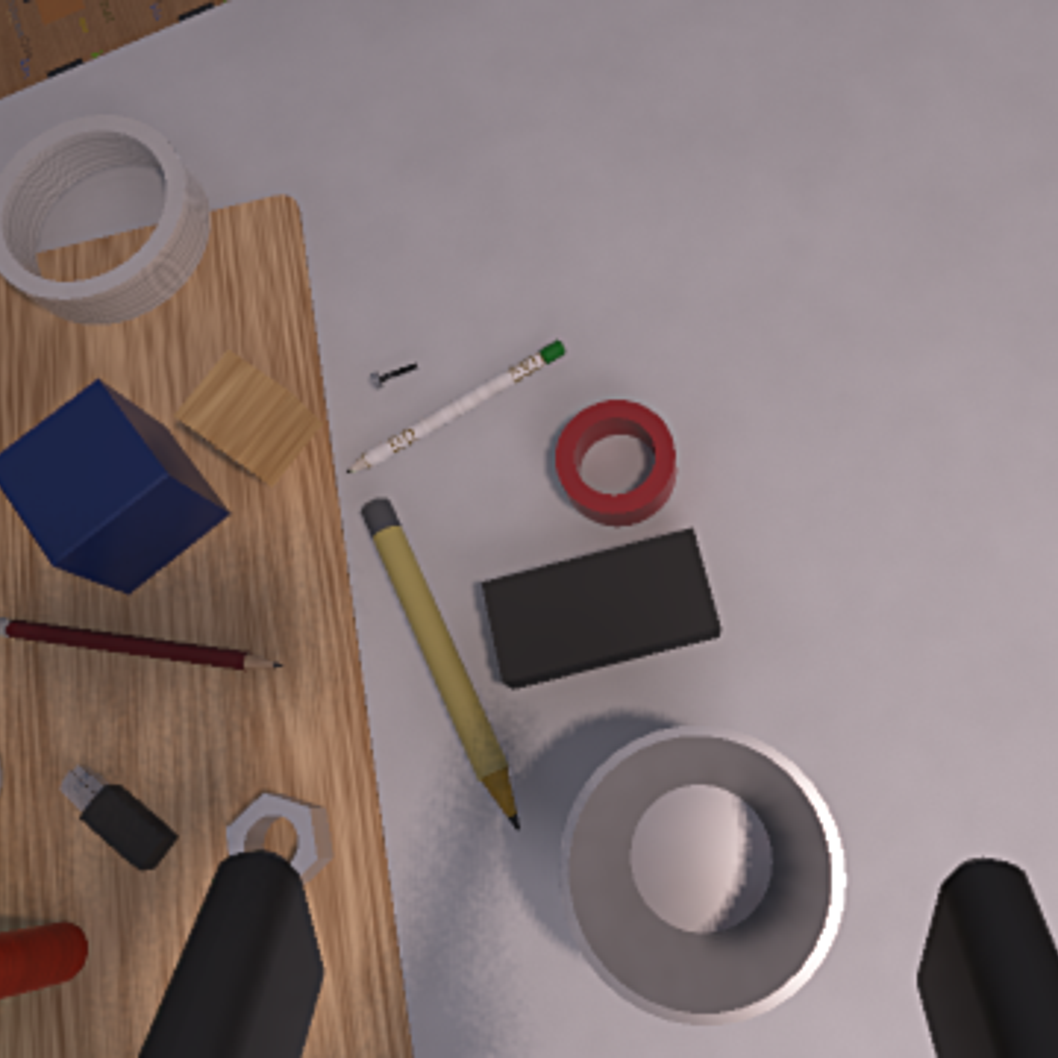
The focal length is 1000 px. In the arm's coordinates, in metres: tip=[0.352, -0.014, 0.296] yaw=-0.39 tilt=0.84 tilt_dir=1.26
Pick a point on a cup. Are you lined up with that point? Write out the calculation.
Cup: pixel (700, 874)
Spot straight below the gripper: (681, 841)
Error right in the picture ≈ 0.007 m
Error up in the picture ≈ -0.011 m
Picture right, in the arm's axes = (cos(yaw), sin(yaw)) = (cos(-0.39), sin(-0.39)) = (0.925, -0.380)
Picture up, in the arm's axes = (-sin(yaw), cos(yaw)) = (0.380, 0.925)
Move = error right × picture right + error up × picture up = 0.007 × (0.925, -0.380) + (-0.011) × (0.380, 0.925) = (0.002, -0.013) m
Target = tip + move = (0.352, -0.014) + (0.002, -0.013) = (0.354, -0.027) m
Distance to move = √(0.002² + (-0.013)²) = 0.013 m
Lined up (within 0.02 m)? 0.013 < 0.02, so yes
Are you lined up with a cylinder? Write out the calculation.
Cylinder: pixel (7, 965)
Spot straight below the gripper: (681, 841)
Error right in the picture ≈ -0.223 m
Error up in the picture ≈ -0.042 m
Picture right, in the arm's axes = (cos(yaw), sin(yaw)) = (cos(-0.39), sin(-0.39)) = (0.925, -0.380)
Picture up, in the arm's axes = (-sin(yaw), cos(yaw)) = (0.380, 0.925)
Move = error right × picture right + error up × picture up = -0.223 × (0.925, -0.380) + (-0.042) × (0.380, 0.925) = (-0.222, 0.046) m
Target = tip + move = (0.352, -0.014) + (-0.222, 0.046) = (0.130, 0.032) m
Distance to move = √((-0.222)² + 0.046²) = 0.227 m
Lined up (within 0.02 m)? 0.227 ≥ 0.02, so no
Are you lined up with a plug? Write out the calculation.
Plug: pixel (119, 818)
Spot straight below the gripper: (681, 841)
Error right in the picture ≈ -0.211 m
Error up in the picture ≈ 0.005 m
Picture right, in the arm's axes = (cos(yaw), sin(yaw)) = (cos(-0.39), sin(-0.39)) = (0.925, -0.380)
Picture up, in the arm's axes = (-sin(yaw), cos(yaw)) = (0.380, 0.925)
Move = error right × picture right + error up × picture up = -0.211 × (0.925, -0.380) + 0.005 × (0.380, 0.925) = (-0.193, 0.085) m
Target = tip + move = (0.352, -0.014) + (-0.193, 0.085) = (0.159, 0.071) m
Distance to move = √((-0.193)² + 0.085²) = 0.211 m
Lined up (within 0.02 m)? 0.211 ≥ 0.02, so no
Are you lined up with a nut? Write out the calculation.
Nut: pixel (304, 824)
Spot straight below the gripper: (681, 841)
Error right in the picture ≈ -0.136 m
Error up in the picture ≈ 0.005 m
Picture right, in the arm's axes = (cos(yaw), sin(yaw)) = (cos(-0.39), sin(-0.39)) = (0.925, -0.380)
Picture up, in the arm's axes = (-sin(yaw), cos(yaw)) = (0.380, 0.925)
Move = error right × picture right + error up × picture up = -0.136 × (0.925, -0.380) + 0.005 × (0.380, 0.925) = (-0.124, 0.056) m
Target = tip + move = (0.352, -0.014) + (-0.124, 0.056) = (0.228, 0.042) m
Distance to move = √((-0.124)² + 0.056²) = 0.136 m
Lined up (within 0.02 m)? 0.136 ≥ 0.02, so no
